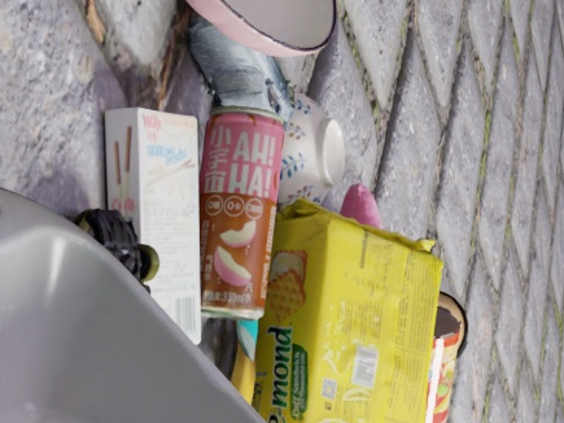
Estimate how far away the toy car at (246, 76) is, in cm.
88.8
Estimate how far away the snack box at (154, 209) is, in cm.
78.1
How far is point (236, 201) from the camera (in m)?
0.821
